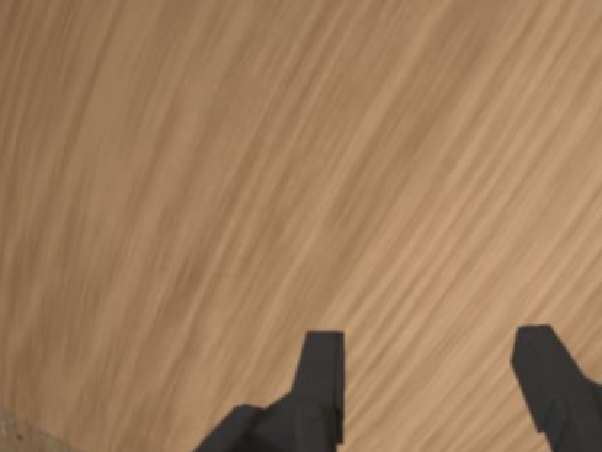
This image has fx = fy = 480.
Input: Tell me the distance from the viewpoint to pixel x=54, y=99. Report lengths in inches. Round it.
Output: 9 in
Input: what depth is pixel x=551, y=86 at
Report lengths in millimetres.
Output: 192 mm
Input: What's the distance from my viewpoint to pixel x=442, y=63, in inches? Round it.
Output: 8 in
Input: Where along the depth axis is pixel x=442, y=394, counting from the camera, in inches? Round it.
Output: 11 in
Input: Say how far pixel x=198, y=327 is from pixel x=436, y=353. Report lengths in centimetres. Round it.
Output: 14 cm
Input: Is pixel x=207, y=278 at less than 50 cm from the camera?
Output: Yes
